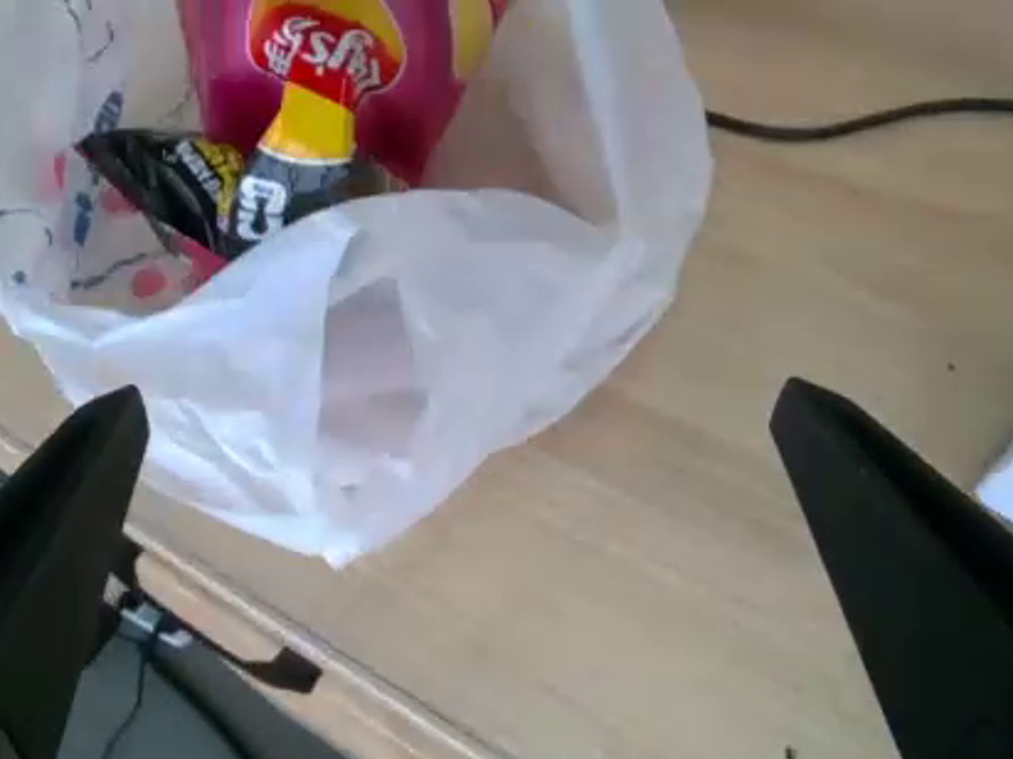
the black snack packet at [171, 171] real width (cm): 3.1
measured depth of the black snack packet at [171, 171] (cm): 28.3
